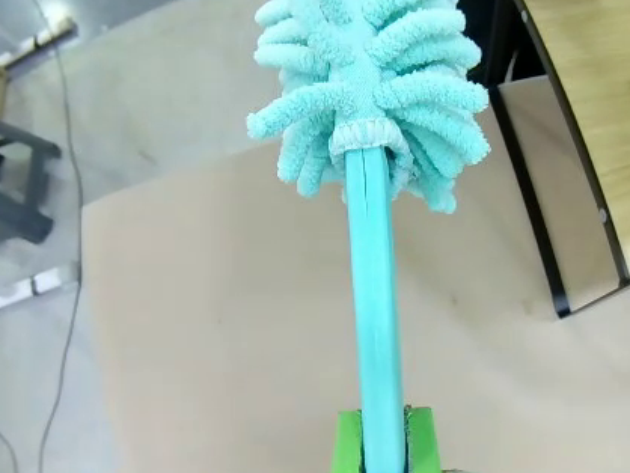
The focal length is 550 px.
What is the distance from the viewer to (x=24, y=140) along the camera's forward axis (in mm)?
1539

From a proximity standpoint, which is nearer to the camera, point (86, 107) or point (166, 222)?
point (166, 222)

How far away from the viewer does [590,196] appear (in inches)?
15.97

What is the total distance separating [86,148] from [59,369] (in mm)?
698

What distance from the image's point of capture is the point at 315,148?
13.4 centimetres

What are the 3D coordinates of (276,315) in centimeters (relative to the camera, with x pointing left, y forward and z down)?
(3.1, 43.7, 6.3)

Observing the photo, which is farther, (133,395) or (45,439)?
(45,439)

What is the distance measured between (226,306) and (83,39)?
1.75 meters

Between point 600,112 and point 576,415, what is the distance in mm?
234

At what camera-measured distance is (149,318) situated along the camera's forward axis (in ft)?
1.51

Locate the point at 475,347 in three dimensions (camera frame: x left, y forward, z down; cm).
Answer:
(-12.2, 39.7, 8.3)

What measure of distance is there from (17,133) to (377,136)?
1.70 metres

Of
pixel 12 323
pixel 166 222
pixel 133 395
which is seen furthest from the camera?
pixel 12 323

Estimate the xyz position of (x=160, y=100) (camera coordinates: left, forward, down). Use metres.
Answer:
(0.485, 1.641, -0.431)

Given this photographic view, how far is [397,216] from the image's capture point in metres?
0.44

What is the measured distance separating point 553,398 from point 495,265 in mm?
113

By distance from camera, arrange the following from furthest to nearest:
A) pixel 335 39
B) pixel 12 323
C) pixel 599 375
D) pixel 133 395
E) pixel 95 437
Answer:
pixel 12 323 → pixel 95 437 → pixel 133 395 → pixel 599 375 → pixel 335 39

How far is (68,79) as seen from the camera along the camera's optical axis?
5.805ft

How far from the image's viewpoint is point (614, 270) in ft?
1.27

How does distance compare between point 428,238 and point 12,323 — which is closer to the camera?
point 428,238

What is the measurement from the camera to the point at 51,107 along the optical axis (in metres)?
1.75

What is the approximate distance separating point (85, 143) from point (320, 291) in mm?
1481

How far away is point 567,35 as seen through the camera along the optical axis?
27.4 cm
